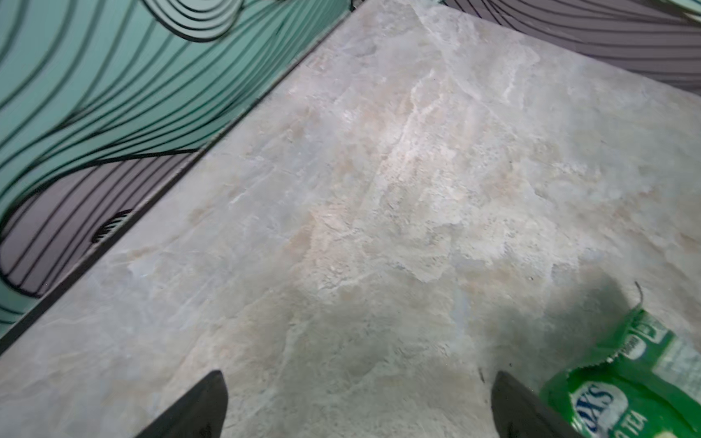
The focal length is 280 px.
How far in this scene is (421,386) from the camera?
15.3cm

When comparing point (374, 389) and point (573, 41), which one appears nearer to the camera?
point (374, 389)

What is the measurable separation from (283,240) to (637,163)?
322mm

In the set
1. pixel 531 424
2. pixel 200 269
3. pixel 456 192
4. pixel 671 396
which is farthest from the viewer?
pixel 456 192

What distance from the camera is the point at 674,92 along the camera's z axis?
0.307 metres

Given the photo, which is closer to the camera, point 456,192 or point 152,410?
point 152,410

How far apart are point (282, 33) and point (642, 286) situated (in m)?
0.401

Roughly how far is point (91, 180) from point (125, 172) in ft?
0.077

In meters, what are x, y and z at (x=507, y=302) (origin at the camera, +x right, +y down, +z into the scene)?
(0.104, 0.052, 0.179)

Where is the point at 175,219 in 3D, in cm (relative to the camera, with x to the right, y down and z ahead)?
(-12.2, 0.1, 19.7)

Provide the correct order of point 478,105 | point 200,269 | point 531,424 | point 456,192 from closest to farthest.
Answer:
1. point 531,424
2. point 200,269
3. point 456,192
4. point 478,105

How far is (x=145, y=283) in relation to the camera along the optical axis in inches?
6.88

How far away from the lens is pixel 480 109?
0.894 feet

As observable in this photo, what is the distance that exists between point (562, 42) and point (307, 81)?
1.088 feet

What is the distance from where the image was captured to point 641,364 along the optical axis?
137 millimetres

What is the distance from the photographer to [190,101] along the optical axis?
0.258 meters

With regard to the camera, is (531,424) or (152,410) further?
(152,410)

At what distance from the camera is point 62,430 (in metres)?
0.137

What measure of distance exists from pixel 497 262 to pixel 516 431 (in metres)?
0.131

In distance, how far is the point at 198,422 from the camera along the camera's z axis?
0.254 feet

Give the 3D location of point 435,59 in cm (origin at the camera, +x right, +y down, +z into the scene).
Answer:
(9.5, -16.6, 30.9)

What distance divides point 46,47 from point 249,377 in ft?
0.688

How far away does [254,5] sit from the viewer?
0.278 metres
